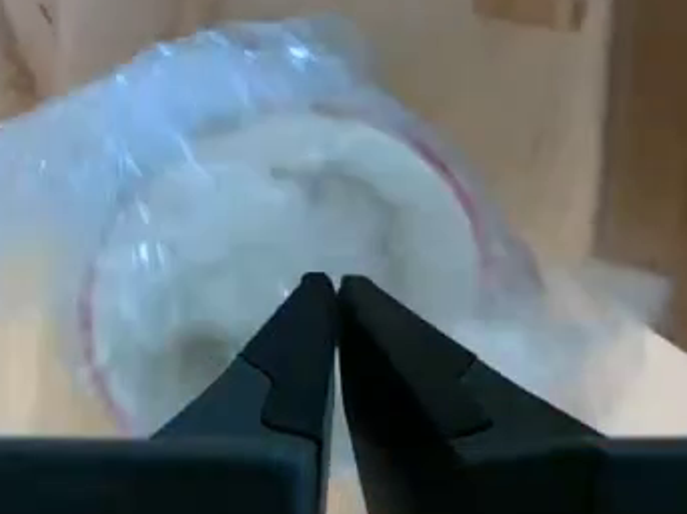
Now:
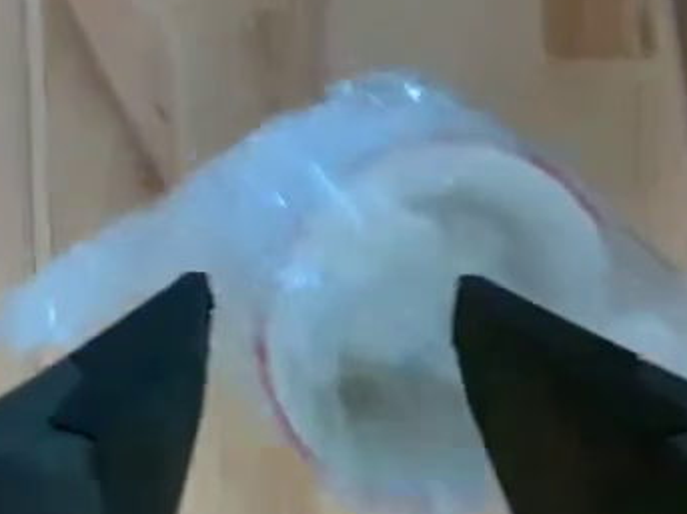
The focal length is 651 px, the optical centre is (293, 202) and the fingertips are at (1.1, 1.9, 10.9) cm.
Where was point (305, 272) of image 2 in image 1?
[143, 236]
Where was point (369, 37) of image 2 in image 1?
out of view
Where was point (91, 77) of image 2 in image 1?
out of view
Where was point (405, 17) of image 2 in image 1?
out of view
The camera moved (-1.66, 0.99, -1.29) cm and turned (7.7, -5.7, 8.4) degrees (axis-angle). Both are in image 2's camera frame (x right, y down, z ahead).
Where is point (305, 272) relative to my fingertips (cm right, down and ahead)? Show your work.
Match in image 1: (143, 236)
Lens distortion: small
With the camera's turn undone = (143, 236) rotated by (-7.7, 5.7, -8.4) degrees = (221, 340)
Parallax in x = 221 - 305 = -84 px
Pixels from centre = 221 - 293 = -72 px
Depth = (focal length × move right - pixels from centre × move ahead) / parallax = (651 × (-1.66) - (-72) × (-1.29)) / (-84) = (-1080.66 - 92.88) / (-84) = -1173.54 / (-84) = 14.0 cm
Right of the camera = (x - centre x) × depth / focal length = (305 - 293) × 14.0 / 651 = 0.3 cm
Down from the camera = (y - centre y) × depth / focal length = (272 - 202) × 14.0 / 651 = 1.5 cm
Offset = (right, down, depth) - fingertips = (0.3, 1.5, 14.0) - (1.1, 1.9, 10.9) = (-0.8, -0.4, 3.1) cm
Would the fingertips close on that exact spot? no
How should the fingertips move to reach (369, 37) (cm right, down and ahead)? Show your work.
Match in image 1: out of view, so can't triangulate
Estimated depth ≈ 22.7 cm
Right of the camera = (x - centre x) × depth / focal length = (369 - 293) × 22.7 / 651 = 2.7 cm
Down from the camera = (y - centre y) × depth / focal length = (37 - 202) × 22.7 / 651 = -5.8 cm
Offset = (right, down, depth) - fingertips = (2.7, -5.8, 22.7) - (1.1, 1.9, 10.9) = (1.6, -7.7, 11.8) cm
Would the fingertips close on that exact spot? no
